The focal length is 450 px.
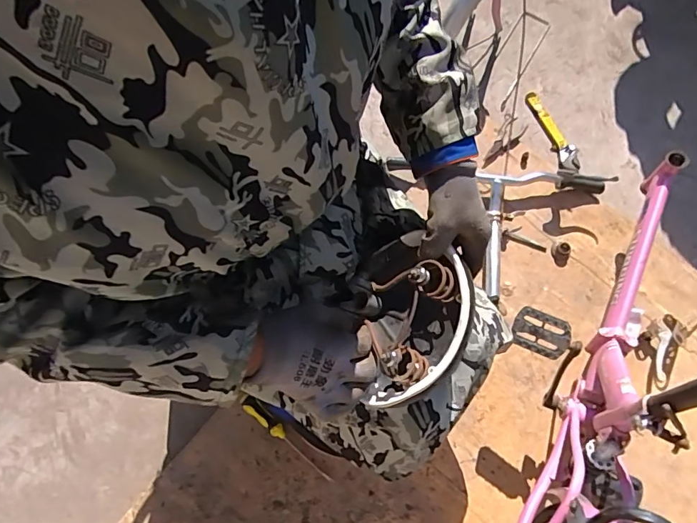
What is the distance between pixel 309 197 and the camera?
1.191ft

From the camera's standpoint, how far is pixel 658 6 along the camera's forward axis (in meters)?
1.28

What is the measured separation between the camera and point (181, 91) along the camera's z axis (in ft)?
0.73

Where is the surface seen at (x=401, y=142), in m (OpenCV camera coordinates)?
(0.060, -0.134, 0.505)

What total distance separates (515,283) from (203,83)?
961 millimetres

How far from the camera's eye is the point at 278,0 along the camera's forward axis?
0.722 feet

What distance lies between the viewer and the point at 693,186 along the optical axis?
43.06 inches

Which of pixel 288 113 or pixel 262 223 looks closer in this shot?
pixel 288 113

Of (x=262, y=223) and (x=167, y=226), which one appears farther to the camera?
(x=262, y=223)

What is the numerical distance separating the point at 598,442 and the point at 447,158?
0.53 metres

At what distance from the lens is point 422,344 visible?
53.2 cm

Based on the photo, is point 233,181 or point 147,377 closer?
point 233,181

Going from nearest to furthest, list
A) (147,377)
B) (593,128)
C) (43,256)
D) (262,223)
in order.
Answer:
(43,256) → (262,223) → (147,377) → (593,128)

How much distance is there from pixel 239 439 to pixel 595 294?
2.826ft

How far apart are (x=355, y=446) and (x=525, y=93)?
101.4cm

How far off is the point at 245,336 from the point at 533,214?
87.5 centimetres

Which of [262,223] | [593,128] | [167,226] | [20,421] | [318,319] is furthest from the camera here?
[593,128]

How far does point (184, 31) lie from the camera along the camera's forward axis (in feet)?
0.65

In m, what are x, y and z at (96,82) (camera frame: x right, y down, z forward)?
(-0.111, -0.079, 0.204)

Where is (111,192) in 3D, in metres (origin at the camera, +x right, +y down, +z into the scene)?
(-0.125, -0.036, 0.242)

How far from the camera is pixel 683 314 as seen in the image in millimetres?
1019

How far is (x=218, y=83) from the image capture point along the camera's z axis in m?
0.23

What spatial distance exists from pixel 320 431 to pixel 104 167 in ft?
1.68
